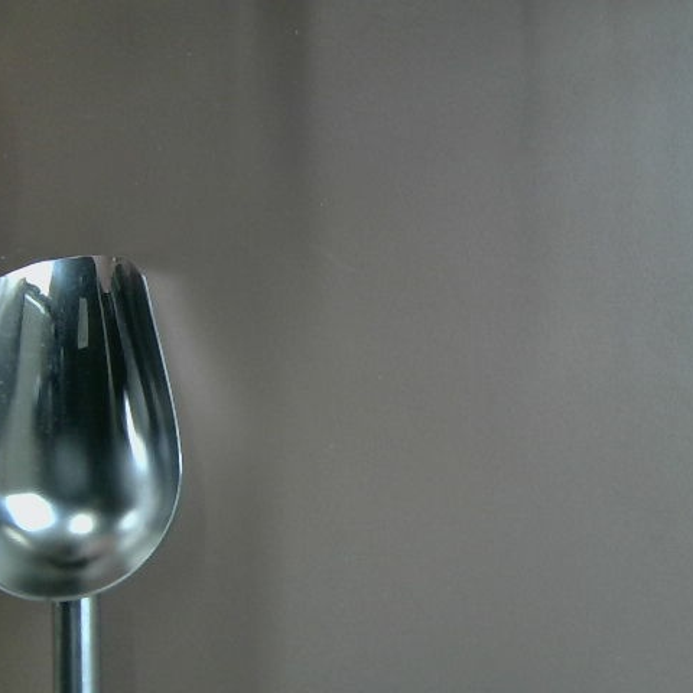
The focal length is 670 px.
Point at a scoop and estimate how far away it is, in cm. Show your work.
Pixel: (65, 472)
Edges: (44, 600), (101, 255)
Apparent span = √((101 − 44)² + (600 − 255)²) = 350 px
True span ≈ 15.0 cm
Distance = focal length × true span ÷ apparent span = 670 × 15.0 ÷ 350 = 28.7 cm
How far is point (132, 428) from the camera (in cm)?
28.6
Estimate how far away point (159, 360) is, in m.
0.29
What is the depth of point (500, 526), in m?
0.32
